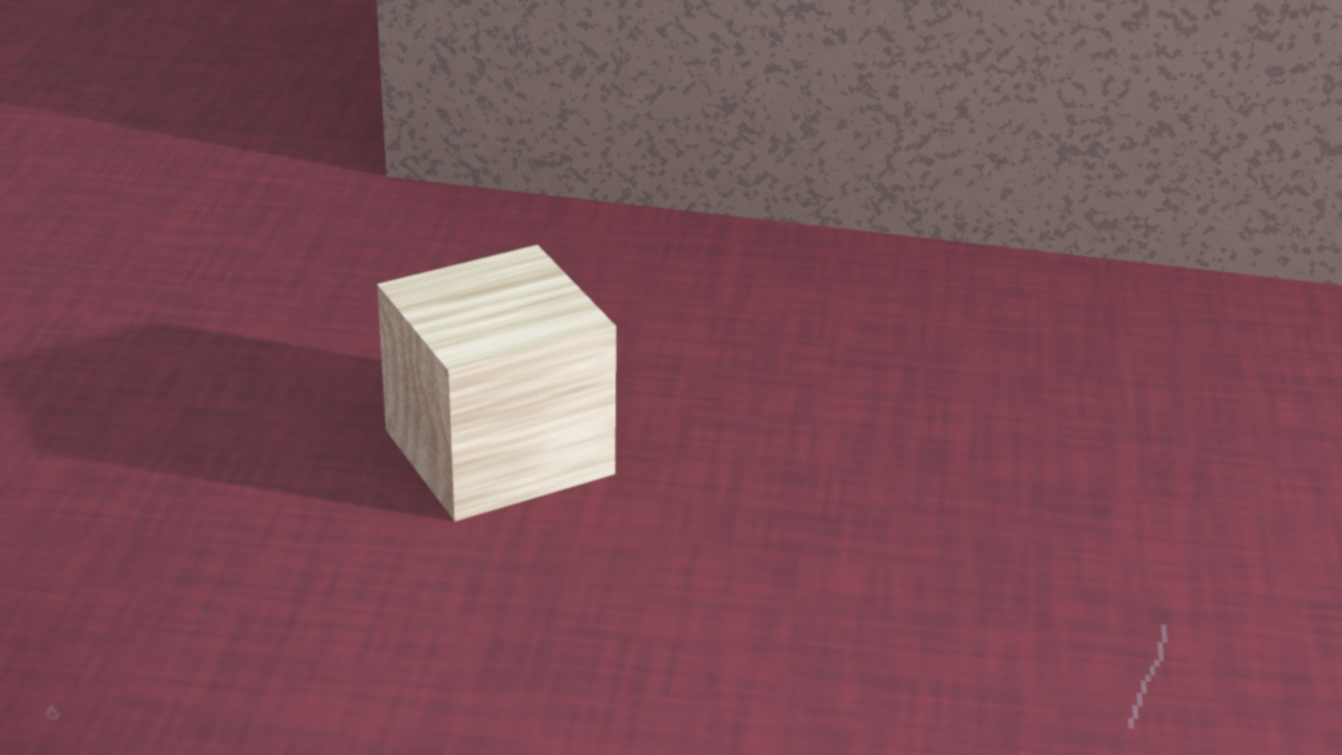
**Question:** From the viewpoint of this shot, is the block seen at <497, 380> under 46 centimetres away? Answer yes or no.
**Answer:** Yes.

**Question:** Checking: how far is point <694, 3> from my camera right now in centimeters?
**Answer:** 38.0

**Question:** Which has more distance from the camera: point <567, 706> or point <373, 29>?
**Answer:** point <373, 29>

